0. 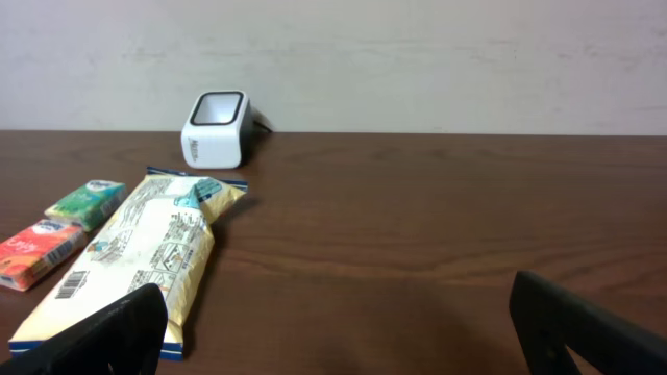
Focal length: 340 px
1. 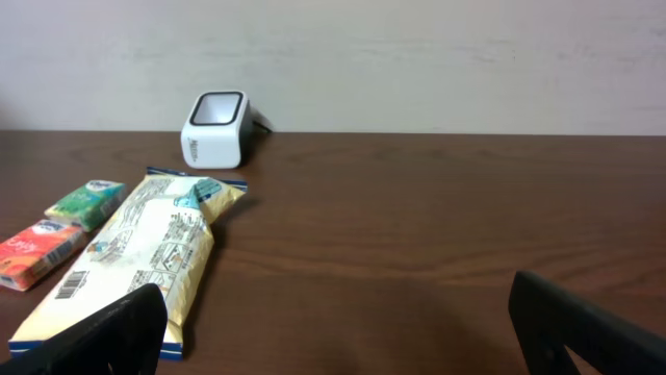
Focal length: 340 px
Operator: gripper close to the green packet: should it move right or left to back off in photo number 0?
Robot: Right.
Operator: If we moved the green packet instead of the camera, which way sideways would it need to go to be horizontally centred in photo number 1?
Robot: Right.
